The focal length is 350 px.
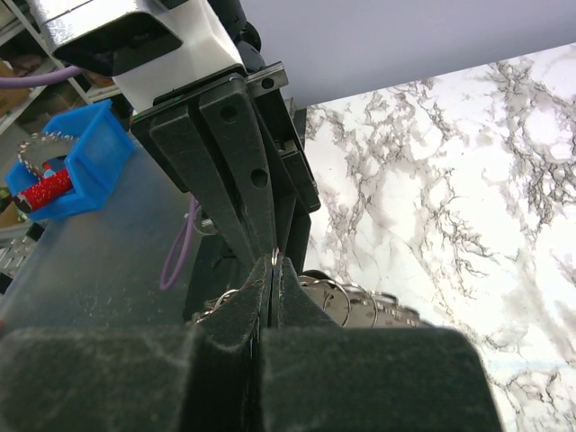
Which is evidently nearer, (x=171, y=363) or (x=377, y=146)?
(x=171, y=363)

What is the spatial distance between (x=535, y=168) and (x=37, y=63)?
291.3 cm

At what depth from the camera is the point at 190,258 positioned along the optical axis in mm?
532

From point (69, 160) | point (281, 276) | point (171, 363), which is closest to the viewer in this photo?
point (171, 363)

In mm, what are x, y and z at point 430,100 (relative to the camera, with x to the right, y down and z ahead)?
(240, -201, 601)

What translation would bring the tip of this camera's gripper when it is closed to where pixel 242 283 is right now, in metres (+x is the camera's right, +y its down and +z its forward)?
(-0.058, 0.068, 0.322)

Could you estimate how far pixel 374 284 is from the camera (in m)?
0.415

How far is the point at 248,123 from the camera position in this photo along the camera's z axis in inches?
6.27

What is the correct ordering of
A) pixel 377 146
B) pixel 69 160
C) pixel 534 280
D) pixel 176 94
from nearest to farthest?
pixel 176 94
pixel 534 280
pixel 377 146
pixel 69 160

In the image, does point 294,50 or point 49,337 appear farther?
point 294,50

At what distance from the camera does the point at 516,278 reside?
36.9cm

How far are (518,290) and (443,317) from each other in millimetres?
82

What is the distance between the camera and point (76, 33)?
123 millimetres

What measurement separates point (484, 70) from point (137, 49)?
0.639 metres

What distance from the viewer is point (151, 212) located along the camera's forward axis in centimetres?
63.4

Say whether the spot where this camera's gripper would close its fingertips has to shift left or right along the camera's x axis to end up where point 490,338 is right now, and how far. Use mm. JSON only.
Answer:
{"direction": "right", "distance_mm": 200}

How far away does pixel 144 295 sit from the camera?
0.513 metres

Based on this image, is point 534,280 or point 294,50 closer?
point 534,280

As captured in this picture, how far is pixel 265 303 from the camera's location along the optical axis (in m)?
0.096

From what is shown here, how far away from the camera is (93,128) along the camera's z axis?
2.262ft

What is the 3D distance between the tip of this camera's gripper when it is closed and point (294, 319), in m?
0.066

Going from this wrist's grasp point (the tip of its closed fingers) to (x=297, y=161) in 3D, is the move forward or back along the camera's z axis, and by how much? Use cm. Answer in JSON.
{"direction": "forward", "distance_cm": 5.1}

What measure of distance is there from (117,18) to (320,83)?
2.067 feet

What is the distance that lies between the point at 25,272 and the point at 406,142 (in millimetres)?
706

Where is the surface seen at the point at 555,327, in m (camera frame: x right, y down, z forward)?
(0.250, 0.103, 0.329)

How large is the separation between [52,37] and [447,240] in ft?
1.360

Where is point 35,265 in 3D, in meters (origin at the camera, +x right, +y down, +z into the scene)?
(-0.467, 0.088, 0.640)
